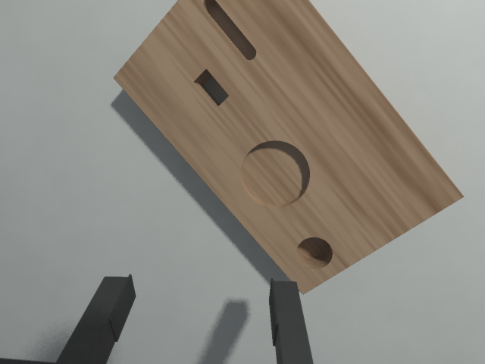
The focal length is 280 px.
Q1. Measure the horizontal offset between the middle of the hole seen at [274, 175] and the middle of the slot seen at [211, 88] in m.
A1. Roughly 0.05 meters.

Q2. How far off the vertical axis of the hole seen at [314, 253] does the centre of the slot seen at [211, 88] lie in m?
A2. Roughly 0.10 meters.

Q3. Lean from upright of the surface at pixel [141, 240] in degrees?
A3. Roughly 90°.

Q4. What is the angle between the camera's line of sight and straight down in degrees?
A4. Roughly 18°.

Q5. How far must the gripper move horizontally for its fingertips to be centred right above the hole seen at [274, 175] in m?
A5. Roughly 0.06 meters.

